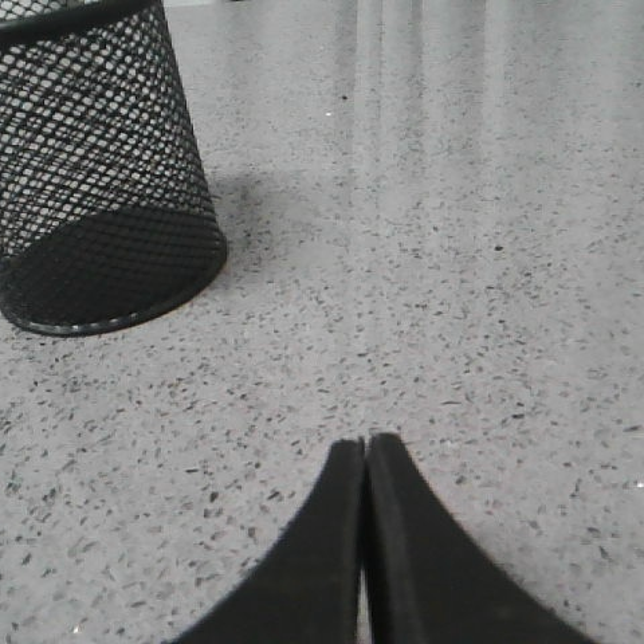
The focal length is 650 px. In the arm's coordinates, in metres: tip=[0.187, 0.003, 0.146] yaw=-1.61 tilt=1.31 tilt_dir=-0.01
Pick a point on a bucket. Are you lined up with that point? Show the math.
Bucket: pixel (71, 163)
Where the gripper would land if it went straight down: (394, 596)
Offset right in the image ≈ -0.082 m
Offset up in the image ≈ 0.103 m
Image right, in the arm's axes = (cos(yaw), sin(yaw)) = (cos(-1.61), sin(-1.61)) = (-0.039, -0.999)
Image up, in the arm's axes = (-sin(yaw), cos(yaw)) = (0.999, -0.039)
Move = offset right * image right + offset up * image up = -0.082 * (-0.039, -0.999) + 0.103 * (0.999, -0.039) = (0.106, 0.078) m
Target = tip + move = (0.187, 0.003) + (0.106, 0.078) = (0.293, 0.081) m
Length of the move = sqrt(0.106^2 + 0.078^2) = 0.132 m
Lined up (within 0.02 m)? 0.132 >= 0.02, so no
